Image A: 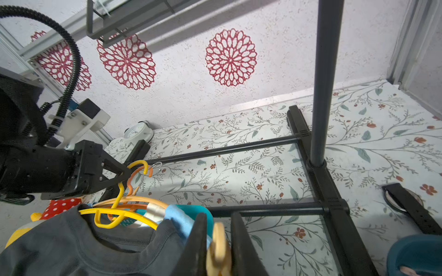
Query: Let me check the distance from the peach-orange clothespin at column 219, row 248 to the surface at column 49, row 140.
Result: approximately 25.9 centimeters
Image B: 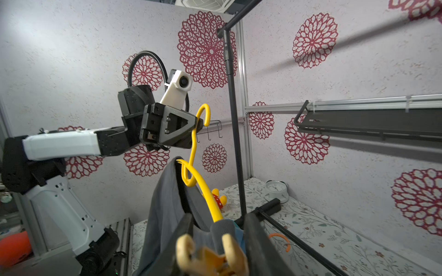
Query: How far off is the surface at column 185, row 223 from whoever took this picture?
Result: approximately 8.3 centimeters
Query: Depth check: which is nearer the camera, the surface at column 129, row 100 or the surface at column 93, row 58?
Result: the surface at column 129, row 100
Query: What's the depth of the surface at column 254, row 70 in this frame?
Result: approximately 87.2 centimeters
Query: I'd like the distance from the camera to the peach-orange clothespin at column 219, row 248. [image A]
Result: approximately 6.6 centimeters
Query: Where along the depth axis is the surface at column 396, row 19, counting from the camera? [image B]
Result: approximately 39.5 centimeters
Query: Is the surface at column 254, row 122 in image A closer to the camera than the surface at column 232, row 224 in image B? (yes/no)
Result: no
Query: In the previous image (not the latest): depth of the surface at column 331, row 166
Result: approximately 32.5 centimeters
